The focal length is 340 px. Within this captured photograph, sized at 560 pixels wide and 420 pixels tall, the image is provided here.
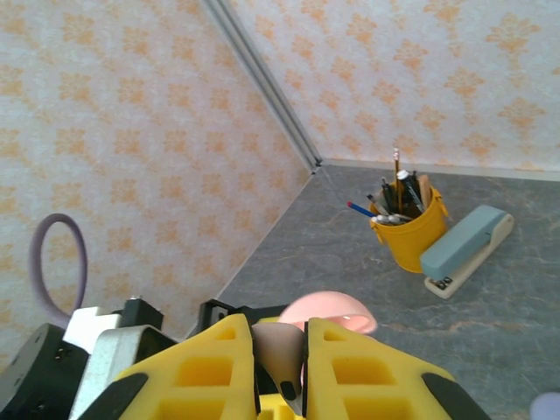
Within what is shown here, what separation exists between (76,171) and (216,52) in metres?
0.379

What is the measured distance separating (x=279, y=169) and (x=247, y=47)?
300 millimetres

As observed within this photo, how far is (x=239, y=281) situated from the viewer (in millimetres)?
740

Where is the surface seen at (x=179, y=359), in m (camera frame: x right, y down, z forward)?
(-0.021, 0.031, 0.069)

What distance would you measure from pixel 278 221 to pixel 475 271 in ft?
1.444

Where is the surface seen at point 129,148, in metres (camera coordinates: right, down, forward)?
(-0.296, -0.113, 0.655)

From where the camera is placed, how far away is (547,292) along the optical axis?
418 millimetres

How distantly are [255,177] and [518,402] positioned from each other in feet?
2.136

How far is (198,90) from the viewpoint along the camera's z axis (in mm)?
727

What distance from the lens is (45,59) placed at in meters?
0.555

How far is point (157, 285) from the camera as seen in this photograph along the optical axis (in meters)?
0.729

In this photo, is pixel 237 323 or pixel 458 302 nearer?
pixel 237 323

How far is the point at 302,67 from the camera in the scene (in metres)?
0.729

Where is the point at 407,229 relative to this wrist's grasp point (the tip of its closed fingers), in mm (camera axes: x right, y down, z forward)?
(168, -5, 370)

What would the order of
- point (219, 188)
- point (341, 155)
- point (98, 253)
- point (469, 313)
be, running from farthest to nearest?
point (341, 155), point (219, 188), point (98, 253), point (469, 313)

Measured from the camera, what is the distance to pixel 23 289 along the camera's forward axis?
57.7 cm

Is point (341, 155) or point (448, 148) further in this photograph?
point (341, 155)

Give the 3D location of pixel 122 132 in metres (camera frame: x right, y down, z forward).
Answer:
(-0.305, -0.141, 0.644)

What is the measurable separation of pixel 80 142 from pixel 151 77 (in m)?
0.182

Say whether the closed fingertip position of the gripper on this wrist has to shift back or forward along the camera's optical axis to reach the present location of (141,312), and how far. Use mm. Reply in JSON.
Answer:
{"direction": "forward", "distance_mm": 70}

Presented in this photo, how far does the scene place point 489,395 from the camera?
1.240 ft

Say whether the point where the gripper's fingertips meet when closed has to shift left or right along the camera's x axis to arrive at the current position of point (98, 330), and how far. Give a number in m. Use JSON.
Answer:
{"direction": "left", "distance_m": 0.088}

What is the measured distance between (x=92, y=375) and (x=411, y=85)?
0.616 metres

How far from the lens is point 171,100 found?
694 millimetres

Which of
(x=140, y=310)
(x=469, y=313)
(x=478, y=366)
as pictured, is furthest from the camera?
(x=469, y=313)

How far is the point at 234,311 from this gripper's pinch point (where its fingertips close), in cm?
13.6

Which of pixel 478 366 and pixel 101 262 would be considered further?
pixel 101 262
